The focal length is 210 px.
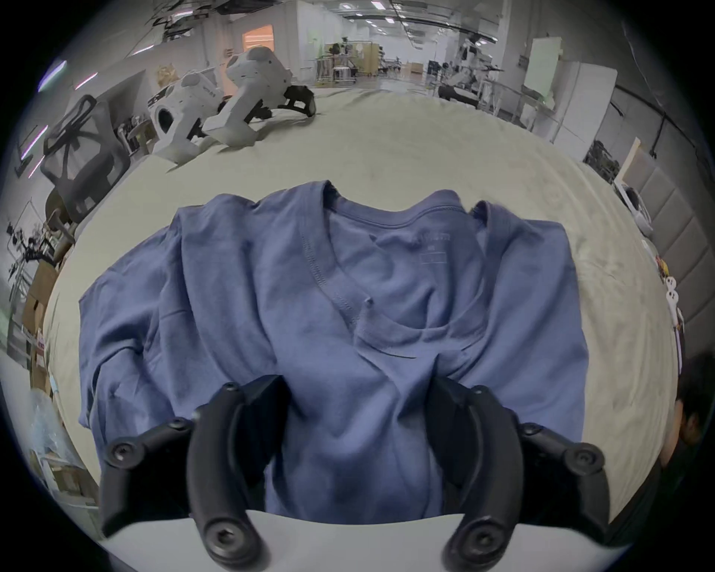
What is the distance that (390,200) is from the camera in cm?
17.3

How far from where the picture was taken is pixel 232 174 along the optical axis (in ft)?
0.690

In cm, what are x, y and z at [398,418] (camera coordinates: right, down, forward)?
(2.5, 7.9, 11.1)

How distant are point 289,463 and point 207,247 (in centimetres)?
18.9

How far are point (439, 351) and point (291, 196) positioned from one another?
0.182 meters

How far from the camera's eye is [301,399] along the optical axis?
119 mm

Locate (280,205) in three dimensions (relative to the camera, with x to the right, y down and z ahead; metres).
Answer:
(-0.074, -0.079, 0.186)

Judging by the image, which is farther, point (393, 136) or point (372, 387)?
point (393, 136)

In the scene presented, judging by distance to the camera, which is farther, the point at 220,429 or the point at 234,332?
the point at 234,332

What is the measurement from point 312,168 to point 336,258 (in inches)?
4.64

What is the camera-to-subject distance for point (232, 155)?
0.245m

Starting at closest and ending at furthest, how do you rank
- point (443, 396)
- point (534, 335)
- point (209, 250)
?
point (443, 396) → point (534, 335) → point (209, 250)

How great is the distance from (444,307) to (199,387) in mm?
196

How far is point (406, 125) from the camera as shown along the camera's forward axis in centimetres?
29.2

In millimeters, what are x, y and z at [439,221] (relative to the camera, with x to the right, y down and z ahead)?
(70, -56, 168)

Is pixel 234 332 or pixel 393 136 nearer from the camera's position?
pixel 234 332

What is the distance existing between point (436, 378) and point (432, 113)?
0.547 meters

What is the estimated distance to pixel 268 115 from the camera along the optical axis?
0.320 metres

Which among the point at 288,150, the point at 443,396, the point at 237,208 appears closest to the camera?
the point at 443,396

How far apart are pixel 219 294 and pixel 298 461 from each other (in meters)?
0.137

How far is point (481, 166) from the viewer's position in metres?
0.225

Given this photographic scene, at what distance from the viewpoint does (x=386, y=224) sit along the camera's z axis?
0.182m

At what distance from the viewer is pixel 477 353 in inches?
5.10
